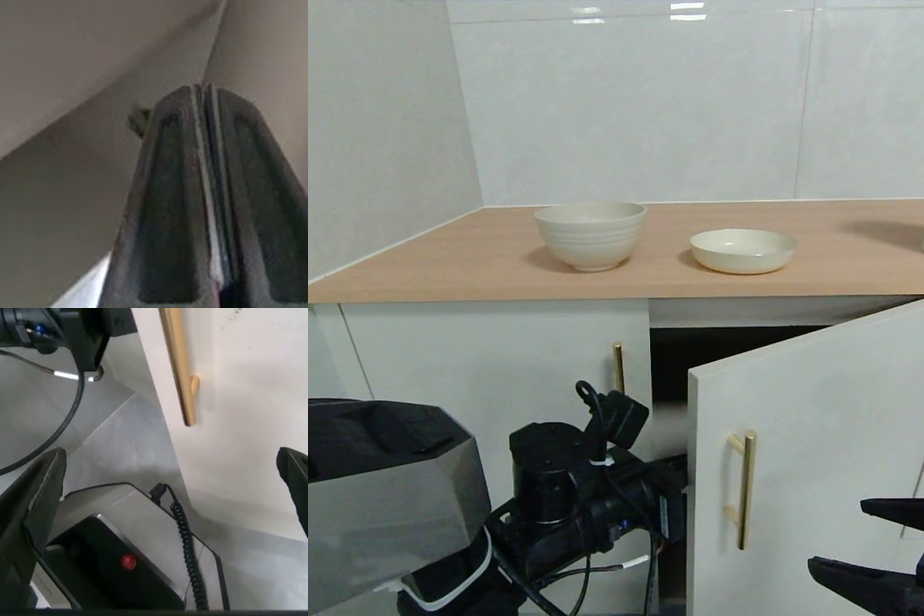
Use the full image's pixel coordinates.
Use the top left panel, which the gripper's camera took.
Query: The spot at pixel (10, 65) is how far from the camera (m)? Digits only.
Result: 0.405
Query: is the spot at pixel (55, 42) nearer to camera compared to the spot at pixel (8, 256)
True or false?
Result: true
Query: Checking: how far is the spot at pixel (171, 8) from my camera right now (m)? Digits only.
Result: 0.473
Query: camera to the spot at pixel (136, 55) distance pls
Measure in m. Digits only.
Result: 0.435
